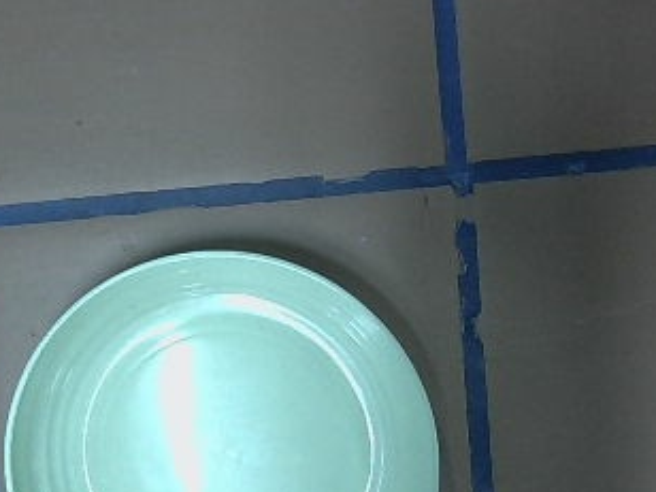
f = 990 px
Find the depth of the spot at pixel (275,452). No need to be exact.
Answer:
around 0.48 m
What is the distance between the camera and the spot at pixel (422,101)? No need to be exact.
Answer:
around 0.47 m
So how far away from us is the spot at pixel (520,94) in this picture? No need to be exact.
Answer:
around 0.47 m
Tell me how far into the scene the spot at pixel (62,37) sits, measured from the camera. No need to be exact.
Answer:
around 0.46 m
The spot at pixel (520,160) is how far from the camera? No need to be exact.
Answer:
around 0.47 m
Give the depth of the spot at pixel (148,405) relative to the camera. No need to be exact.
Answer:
around 0.48 m
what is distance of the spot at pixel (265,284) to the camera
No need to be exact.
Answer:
around 0.47 m
